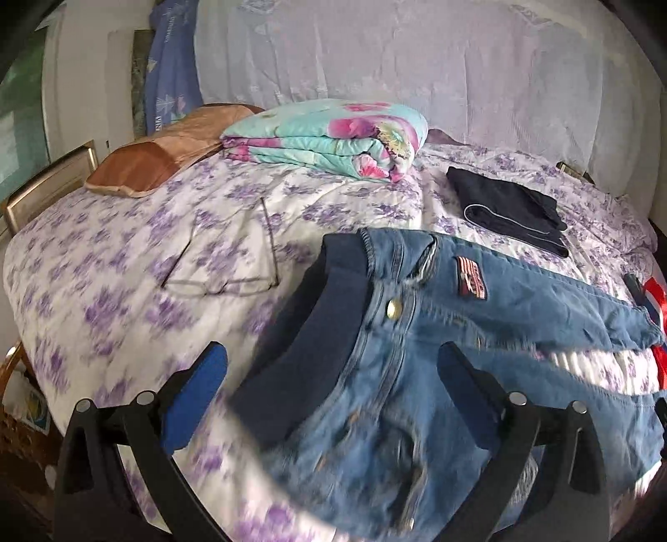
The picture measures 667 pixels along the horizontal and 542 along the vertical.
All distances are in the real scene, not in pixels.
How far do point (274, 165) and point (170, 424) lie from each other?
52.2 cm

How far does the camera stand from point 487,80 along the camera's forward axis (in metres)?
0.500

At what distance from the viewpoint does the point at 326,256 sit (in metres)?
0.235

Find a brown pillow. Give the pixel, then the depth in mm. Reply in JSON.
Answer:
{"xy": [159, 154], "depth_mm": 440}

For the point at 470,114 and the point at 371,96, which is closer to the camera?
the point at 470,114

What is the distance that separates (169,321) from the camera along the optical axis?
7.95 inches

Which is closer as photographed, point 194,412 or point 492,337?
point 194,412

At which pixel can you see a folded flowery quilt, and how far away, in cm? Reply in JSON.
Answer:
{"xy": [329, 138], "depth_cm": 46.1}

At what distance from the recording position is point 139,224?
1.026ft

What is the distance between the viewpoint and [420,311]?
208 mm

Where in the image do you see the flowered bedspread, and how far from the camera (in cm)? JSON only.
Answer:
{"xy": [125, 267], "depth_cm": 24.5}

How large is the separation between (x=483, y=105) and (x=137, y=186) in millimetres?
965

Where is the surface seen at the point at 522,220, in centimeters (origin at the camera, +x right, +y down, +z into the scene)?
(35.8, -10.0, 37.8)

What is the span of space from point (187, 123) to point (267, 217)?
554 mm

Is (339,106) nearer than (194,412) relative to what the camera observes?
No

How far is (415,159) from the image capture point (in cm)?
60.2

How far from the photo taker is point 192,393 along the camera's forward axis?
73mm

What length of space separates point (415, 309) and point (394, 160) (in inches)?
12.95

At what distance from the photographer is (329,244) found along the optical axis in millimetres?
241

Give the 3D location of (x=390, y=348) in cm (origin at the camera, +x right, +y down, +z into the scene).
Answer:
(4.1, 5.2, 17.1)
